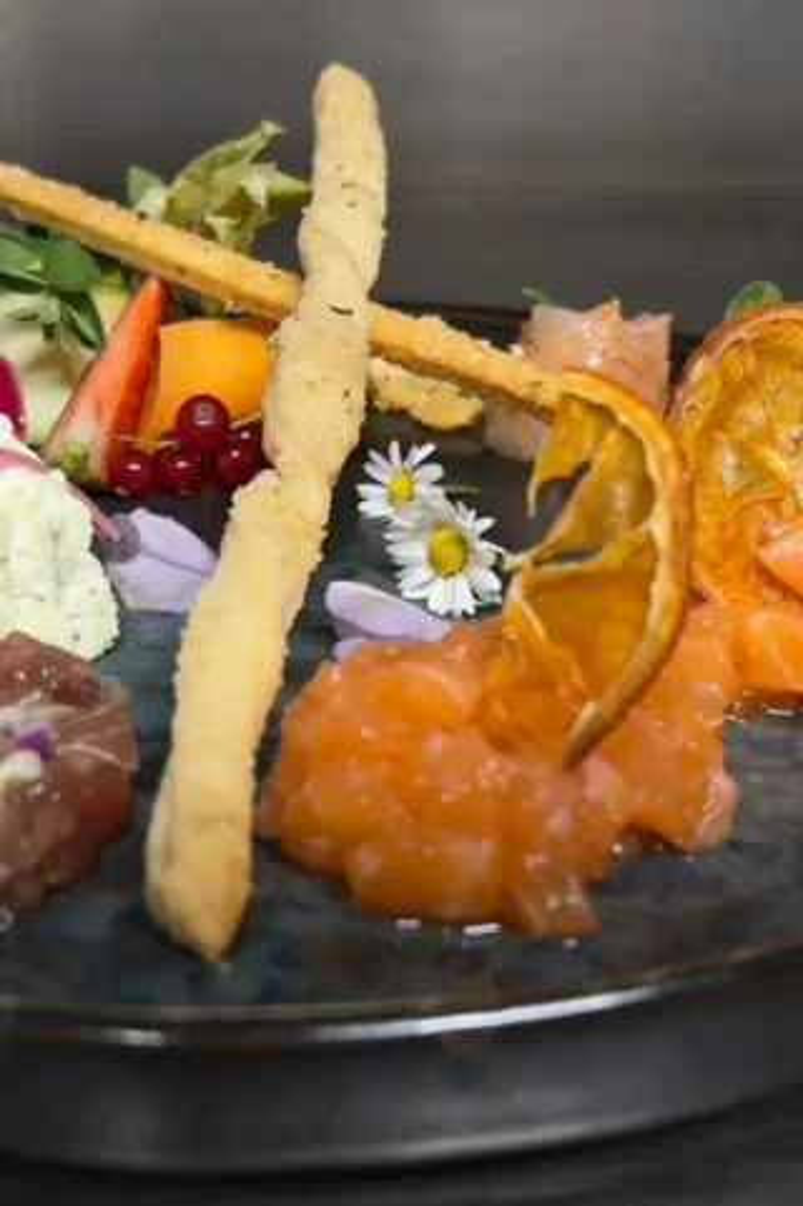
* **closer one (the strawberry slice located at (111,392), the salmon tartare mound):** The salmon tartare mound.
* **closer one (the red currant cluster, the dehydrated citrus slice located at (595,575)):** The dehydrated citrus slice.
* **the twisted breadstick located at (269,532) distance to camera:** 48.7 centimetres.
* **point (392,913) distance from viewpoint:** 43.2 centimetres.
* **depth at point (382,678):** 44.7 centimetres.
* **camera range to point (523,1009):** 39.9 centimetres.
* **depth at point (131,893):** 43.6 centimetres.
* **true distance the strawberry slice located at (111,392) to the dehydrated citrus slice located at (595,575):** 16.0 centimetres.
